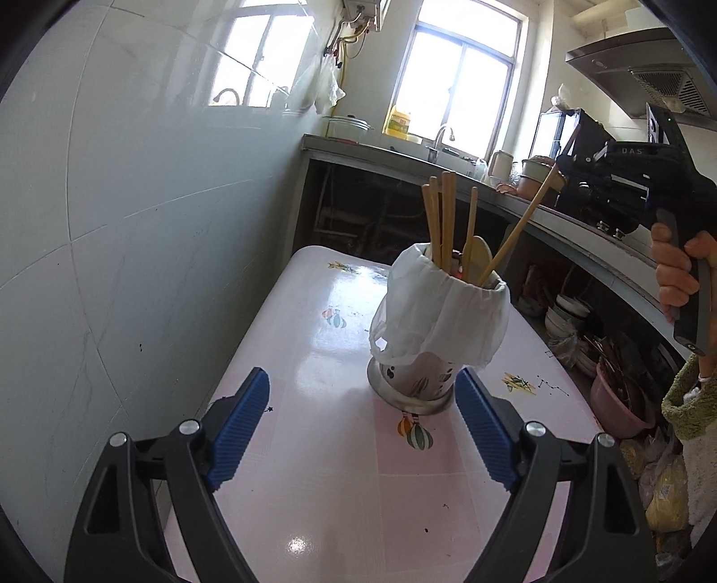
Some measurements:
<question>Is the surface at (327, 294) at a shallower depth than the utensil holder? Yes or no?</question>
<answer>No.</answer>
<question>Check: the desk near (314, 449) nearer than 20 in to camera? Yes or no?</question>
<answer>Yes.</answer>
